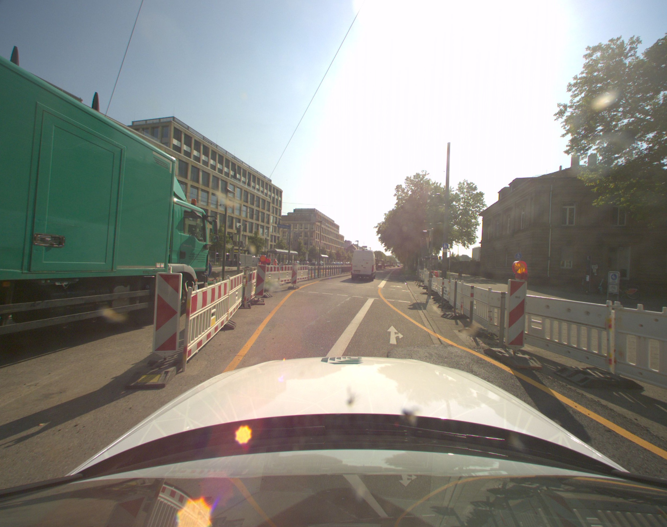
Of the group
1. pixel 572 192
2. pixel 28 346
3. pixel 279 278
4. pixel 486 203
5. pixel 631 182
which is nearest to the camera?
pixel 28 346

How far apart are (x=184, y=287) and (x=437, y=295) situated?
1103 centimetres

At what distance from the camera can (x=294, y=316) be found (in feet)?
21.8

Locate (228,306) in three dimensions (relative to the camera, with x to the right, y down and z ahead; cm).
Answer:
(-235, 94, 533)

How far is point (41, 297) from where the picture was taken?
11.6ft

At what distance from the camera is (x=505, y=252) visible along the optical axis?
2970 centimetres

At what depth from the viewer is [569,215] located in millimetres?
22731

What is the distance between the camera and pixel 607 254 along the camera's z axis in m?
21.6

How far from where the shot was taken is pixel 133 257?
15.0 feet

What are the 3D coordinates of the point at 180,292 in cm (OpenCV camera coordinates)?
(-216, 41, 342)

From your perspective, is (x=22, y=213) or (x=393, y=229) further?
(x=393, y=229)

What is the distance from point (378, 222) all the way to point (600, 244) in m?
30.8

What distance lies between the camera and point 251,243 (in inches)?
2225

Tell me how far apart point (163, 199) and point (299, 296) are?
5975 millimetres

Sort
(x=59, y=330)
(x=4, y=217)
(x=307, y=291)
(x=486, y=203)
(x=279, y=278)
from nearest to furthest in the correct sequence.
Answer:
(x=4, y=217) → (x=59, y=330) → (x=307, y=291) → (x=279, y=278) → (x=486, y=203)

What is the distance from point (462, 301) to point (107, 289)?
8.53 meters

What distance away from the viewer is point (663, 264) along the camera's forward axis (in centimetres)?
2072

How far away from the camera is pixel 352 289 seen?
13.8 metres

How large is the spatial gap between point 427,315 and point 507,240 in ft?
90.5

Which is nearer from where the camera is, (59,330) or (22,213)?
(22,213)

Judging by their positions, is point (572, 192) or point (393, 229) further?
point (393, 229)

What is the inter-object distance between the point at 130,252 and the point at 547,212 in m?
29.8

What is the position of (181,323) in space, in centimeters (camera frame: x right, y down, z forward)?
(-217, 85, 347)
